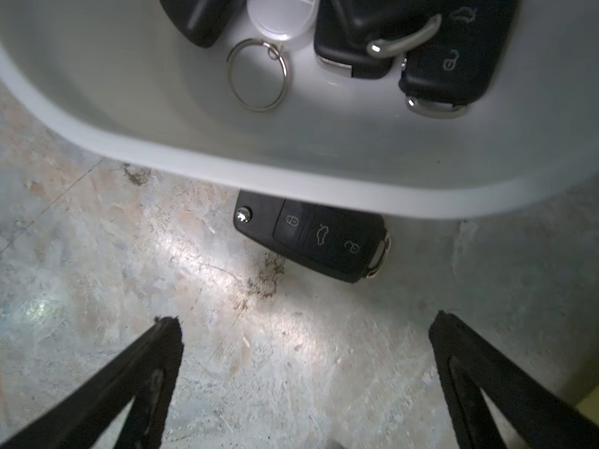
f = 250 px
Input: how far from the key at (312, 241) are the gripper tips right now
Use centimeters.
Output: 4.6
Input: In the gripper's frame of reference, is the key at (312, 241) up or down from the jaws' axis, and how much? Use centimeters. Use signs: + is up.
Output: 3.2
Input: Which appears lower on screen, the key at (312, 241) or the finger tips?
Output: the finger tips
